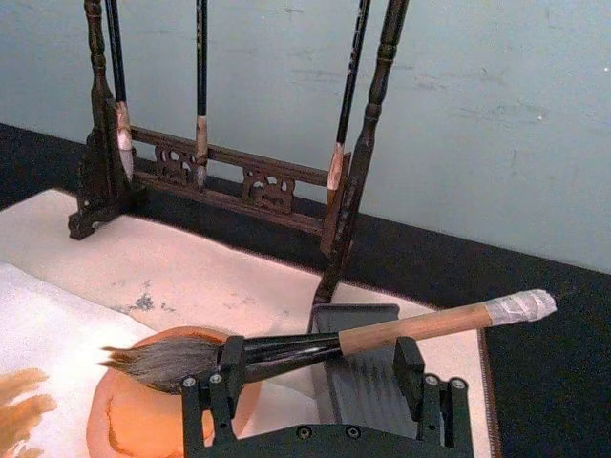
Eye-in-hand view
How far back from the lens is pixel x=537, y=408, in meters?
about 0.26 metres

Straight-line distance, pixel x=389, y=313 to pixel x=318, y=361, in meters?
about 0.07 metres

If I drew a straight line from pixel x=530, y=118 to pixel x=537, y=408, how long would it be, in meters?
about 0.28 metres

